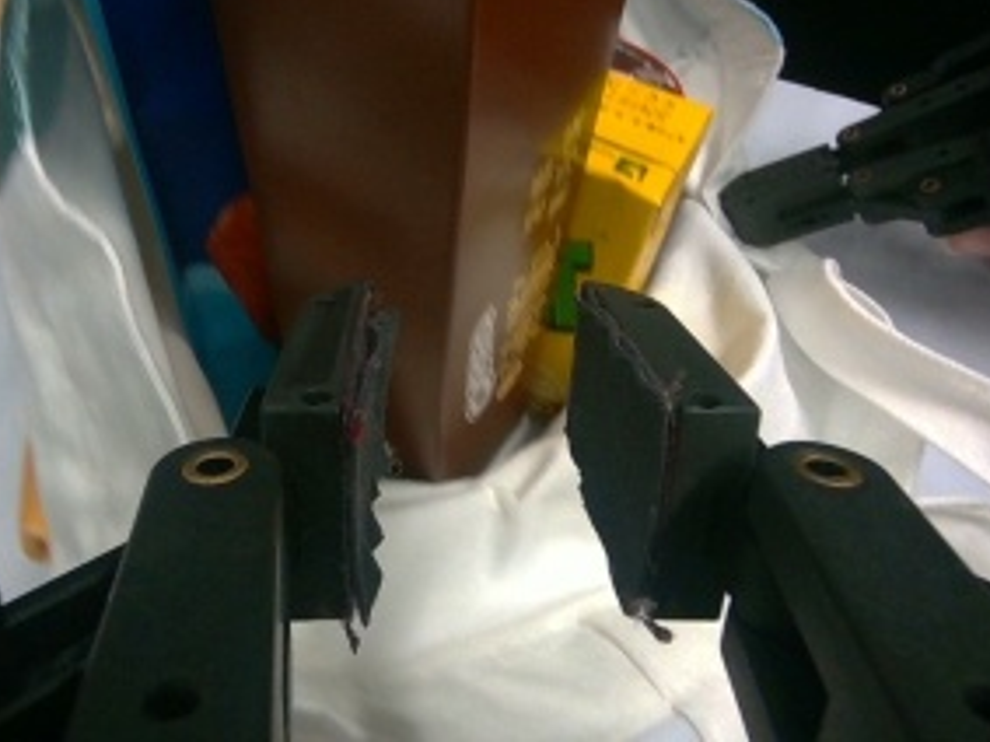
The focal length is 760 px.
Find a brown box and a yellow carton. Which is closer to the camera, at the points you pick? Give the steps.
Brown box: pixel (418, 15), depth ≈ 10.9 cm
Yellow carton: pixel (648, 120), depth ≈ 18.4 cm
Compare the depths: 10.9 < 18.4
Closer to the camera: brown box
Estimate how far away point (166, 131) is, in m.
0.150
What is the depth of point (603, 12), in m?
0.136
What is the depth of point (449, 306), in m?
0.146
